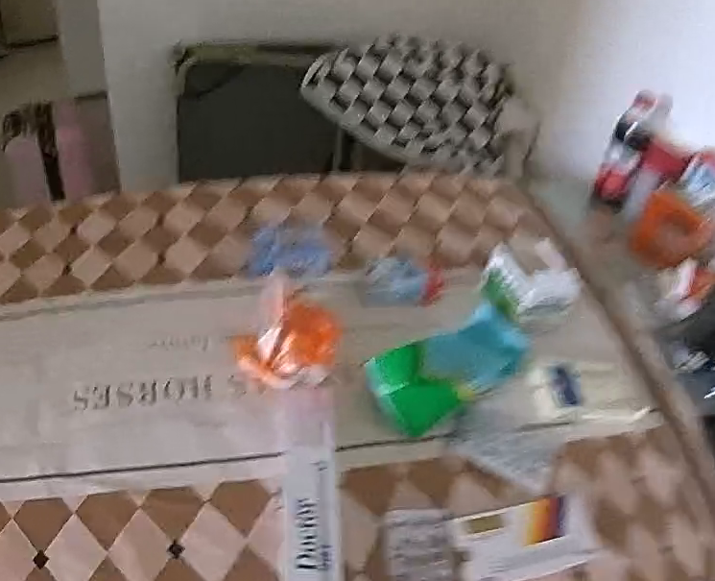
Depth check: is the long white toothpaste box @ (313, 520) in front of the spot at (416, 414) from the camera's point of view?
yes
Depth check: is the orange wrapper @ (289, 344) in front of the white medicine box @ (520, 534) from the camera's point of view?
no
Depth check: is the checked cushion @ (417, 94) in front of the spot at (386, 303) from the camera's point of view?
no
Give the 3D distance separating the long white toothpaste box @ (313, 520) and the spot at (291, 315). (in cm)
about 20.4 centimetres
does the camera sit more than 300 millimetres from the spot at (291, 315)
yes
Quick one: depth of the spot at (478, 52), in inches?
about 51.7 inches
